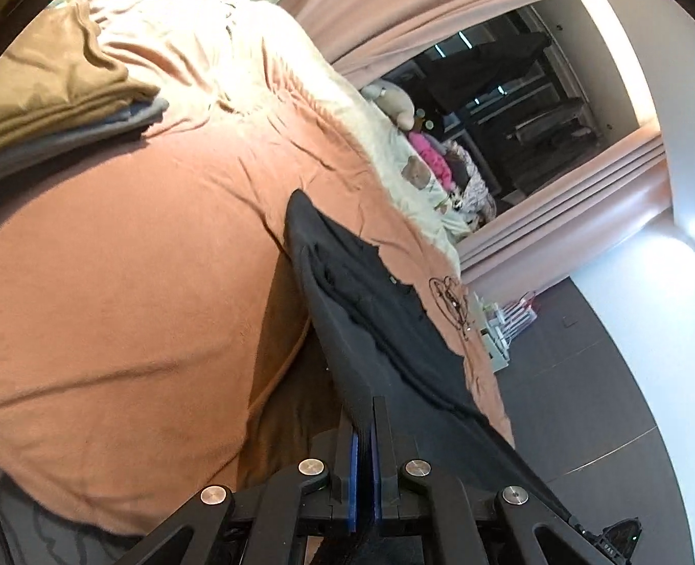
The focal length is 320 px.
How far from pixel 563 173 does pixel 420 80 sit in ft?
4.023

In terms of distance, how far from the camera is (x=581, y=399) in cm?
135.7

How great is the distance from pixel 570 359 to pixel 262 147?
6.503ft

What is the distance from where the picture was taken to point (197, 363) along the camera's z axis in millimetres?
232

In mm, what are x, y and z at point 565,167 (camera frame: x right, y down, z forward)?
(1516, -878, 1749)

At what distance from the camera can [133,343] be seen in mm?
194

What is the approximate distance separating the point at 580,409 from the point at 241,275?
1.877 meters

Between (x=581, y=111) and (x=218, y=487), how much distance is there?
2.840 metres

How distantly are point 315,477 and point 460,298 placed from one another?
1229 millimetres

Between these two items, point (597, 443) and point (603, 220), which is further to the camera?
point (603, 220)

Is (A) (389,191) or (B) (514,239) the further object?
(B) (514,239)

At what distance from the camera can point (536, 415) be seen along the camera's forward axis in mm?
1505

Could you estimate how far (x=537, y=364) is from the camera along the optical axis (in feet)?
5.654

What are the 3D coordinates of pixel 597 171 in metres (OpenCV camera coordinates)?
(1.526, -0.760, 1.423)

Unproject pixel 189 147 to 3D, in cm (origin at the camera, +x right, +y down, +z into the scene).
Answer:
(-22.9, -20.3, 38.9)

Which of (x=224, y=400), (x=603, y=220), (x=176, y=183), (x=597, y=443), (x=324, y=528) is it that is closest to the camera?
(x=324, y=528)

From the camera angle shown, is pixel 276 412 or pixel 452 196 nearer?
pixel 276 412

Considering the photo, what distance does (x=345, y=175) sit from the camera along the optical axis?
0.913 metres

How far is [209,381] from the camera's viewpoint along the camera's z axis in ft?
0.761

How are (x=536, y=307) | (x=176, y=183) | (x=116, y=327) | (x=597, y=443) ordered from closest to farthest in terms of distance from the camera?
(x=116, y=327) → (x=176, y=183) → (x=597, y=443) → (x=536, y=307)

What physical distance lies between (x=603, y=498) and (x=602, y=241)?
1690 millimetres

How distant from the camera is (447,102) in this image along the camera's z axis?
177.6 centimetres

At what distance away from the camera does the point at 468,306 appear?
125.3 cm
